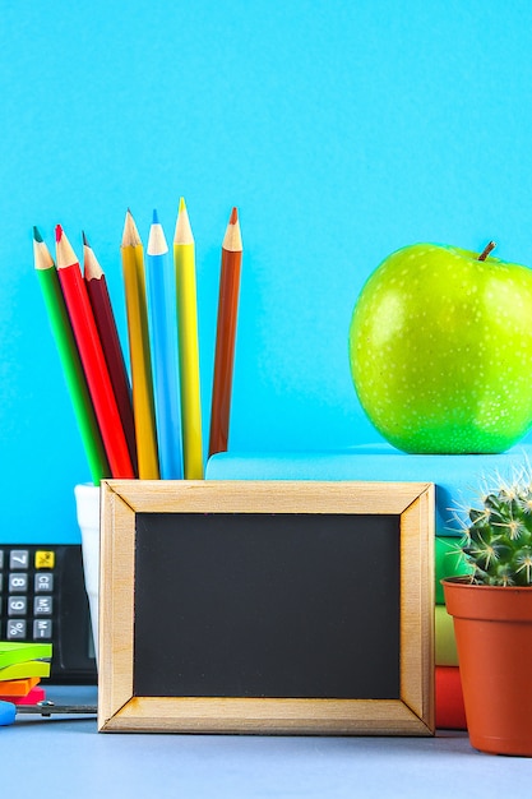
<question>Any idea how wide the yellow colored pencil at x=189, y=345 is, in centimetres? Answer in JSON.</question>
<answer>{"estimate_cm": 0.7}</answer>
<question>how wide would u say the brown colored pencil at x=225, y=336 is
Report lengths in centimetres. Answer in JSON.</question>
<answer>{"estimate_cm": 0.7}</answer>
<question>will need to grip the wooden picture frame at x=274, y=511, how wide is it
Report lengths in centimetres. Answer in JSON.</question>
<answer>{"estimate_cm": 11.1}</answer>
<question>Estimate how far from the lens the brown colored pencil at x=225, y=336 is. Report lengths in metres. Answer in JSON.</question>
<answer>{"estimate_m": 0.627}</answer>
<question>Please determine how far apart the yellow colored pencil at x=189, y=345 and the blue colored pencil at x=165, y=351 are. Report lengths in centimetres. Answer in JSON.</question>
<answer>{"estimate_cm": 1.4}</answer>
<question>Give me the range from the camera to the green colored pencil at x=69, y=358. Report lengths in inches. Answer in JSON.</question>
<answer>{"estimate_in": 23.5}</answer>
